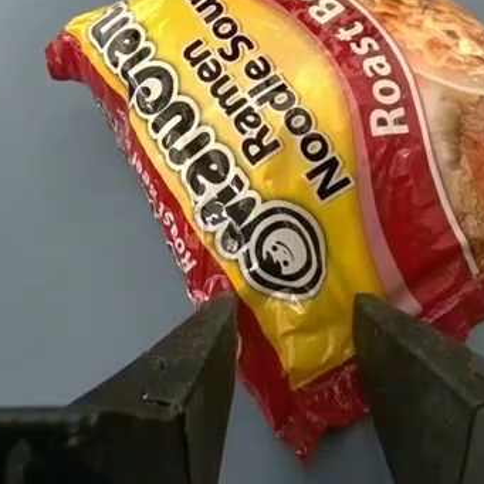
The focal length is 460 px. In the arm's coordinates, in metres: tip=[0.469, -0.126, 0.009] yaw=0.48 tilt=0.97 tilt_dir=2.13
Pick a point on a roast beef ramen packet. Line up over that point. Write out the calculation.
Roast beef ramen packet: pixel (349, 173)
Where the gripper would land: (296, 312)
Error right in the picture ≈ 0.014 m
Error up in the picture ≈ 0.024 m
Picture right, in the arm's axes = (cos(yaw), sin(yaw)) = (cos(0.48), sin(0.48)) = (0.887, 0.462)
Picture up, in the arm's axes = (-sin(yaw), cos(yaw)) = (-0.462, 0.887)
Move = error right × picture right + error up × picture up = 0.014 × (0.887, 0.462) + 0.024 × (-0.462, 0.887) = (0.001, 0.028) m
New position = tip + move = (0.469, -0.126) + (0.001, 0.028) = (0.470, -0.098) m
Distance to move = √(0.001² + 0.028²) = 0.028 m
Already lined up (within 0.02 m)? 0.028 ≥ 0.02, so no
